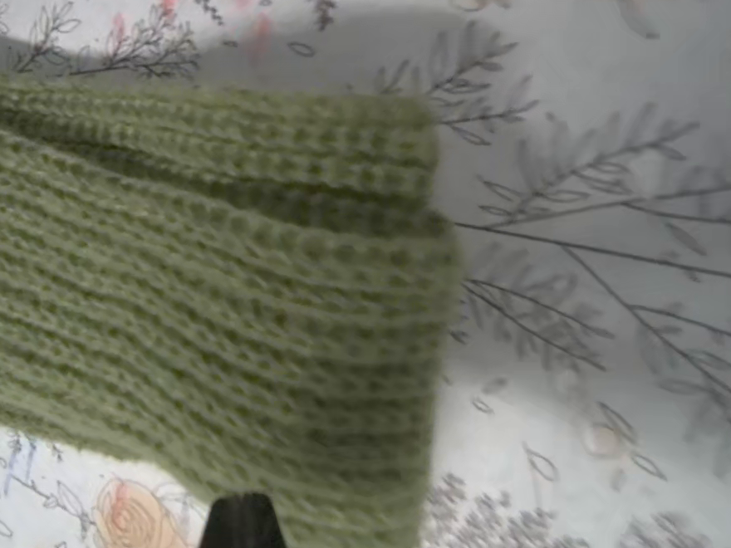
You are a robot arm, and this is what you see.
Input: how far away is the scarf located at (10, 261) from the camera in this shot
[mm] A rough figure will do. Number only.
Output: 131
Input: Can you see whether point (501, 530) or point (257, 478) is farther from the camera?
Output: point (501, 530)
Input: At what distance from the camera does point (528, 353) appear in mm? A rough figure will do. Number only.
Output: 145
Input: Find the depth of point (471, 149). [mm] A rough figure will do. Number only.
Output: 138
Input: Give me the range from the camera to point (543, 414). [mm] A rough figure will do. Number only.
Output: 148
Input: How far from the camera would you say point (622, 125) is in mm? A rough figure will do. Number only.
Output: 134
Input: Please report the distance between the lens and point (494, 205). [mm] A rough figure will do. Number only.
Output: 140
